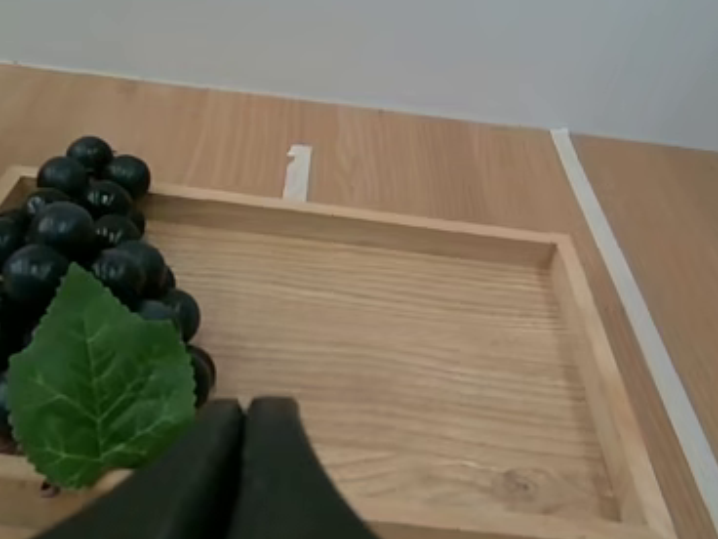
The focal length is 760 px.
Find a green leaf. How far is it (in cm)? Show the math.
Position in the image: (104, 383)
Endpoints: (44, 476), (146, 319)
Size in pixels = √((146 − 44)² + (476 − 319)²) = 187 px
Actual size ≈ 5.1 cm
Distance = focal length × actual size / size in pixels = 760 × 5.1 / 187 = 20.7 cm
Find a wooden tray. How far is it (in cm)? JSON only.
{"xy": [391, 334], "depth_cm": 30.8}
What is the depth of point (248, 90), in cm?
48.6
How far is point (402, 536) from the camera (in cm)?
22.4
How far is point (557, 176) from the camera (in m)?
0.445
